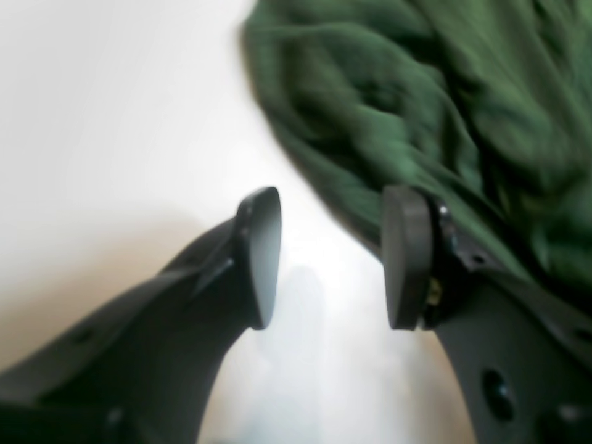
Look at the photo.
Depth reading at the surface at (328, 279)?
17.4cm

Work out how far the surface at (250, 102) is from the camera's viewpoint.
18.6cm

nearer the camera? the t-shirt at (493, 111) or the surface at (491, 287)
The surface at (491, 287)

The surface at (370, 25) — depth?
19.8cm

